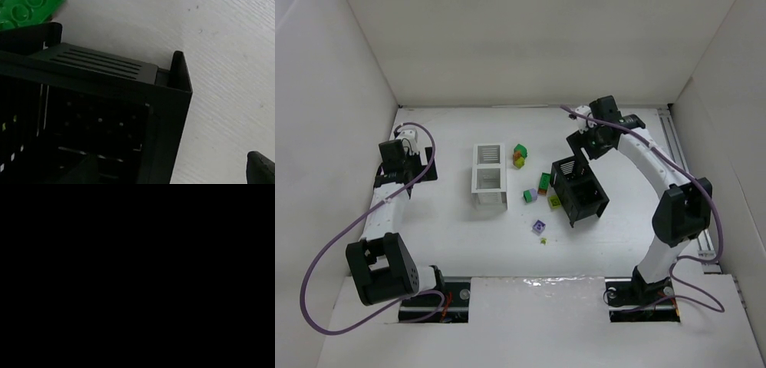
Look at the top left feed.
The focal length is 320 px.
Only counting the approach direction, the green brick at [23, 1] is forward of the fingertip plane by 13.6 cm.
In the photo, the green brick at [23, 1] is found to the left of the gripper.
